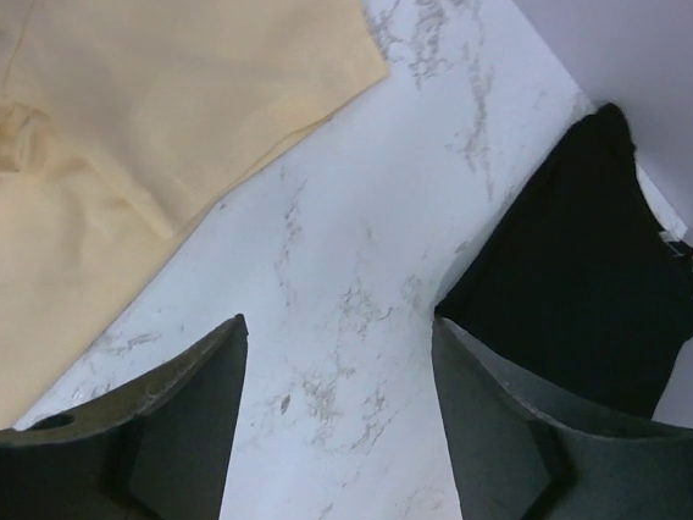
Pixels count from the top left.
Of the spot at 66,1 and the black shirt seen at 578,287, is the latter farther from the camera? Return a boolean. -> True
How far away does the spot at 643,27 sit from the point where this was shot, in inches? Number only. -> 12.7
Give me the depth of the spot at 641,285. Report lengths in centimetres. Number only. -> 41.5
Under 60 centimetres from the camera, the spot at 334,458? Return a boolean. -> True
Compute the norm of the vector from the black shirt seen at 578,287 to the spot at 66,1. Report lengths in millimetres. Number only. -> 396
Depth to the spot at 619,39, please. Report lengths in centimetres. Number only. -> 34.2
